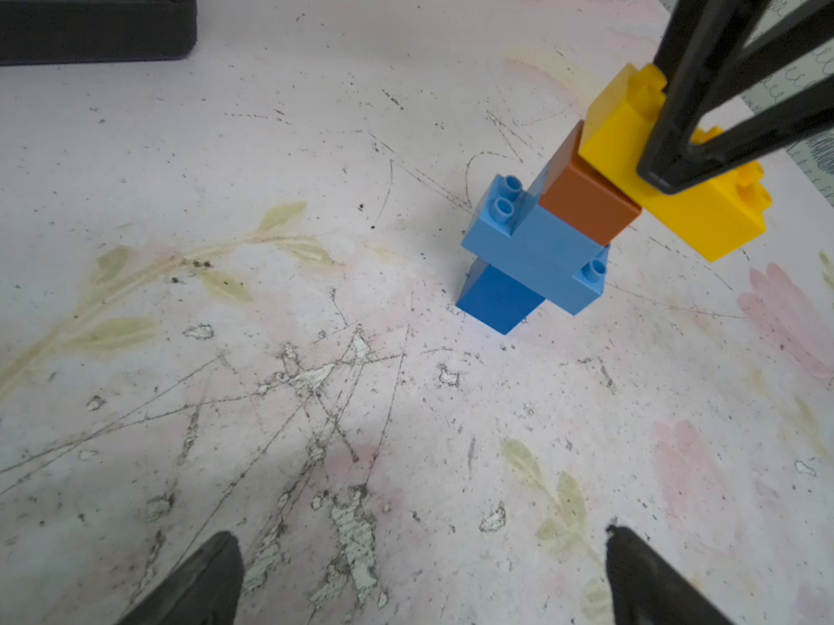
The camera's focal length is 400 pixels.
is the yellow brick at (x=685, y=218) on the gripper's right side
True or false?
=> true
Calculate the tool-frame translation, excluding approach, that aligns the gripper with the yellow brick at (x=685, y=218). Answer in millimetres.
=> 89 mm to the right / 56 mm up
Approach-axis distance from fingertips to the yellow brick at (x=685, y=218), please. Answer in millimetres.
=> 76 mm
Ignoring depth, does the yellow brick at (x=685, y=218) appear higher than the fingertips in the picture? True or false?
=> true
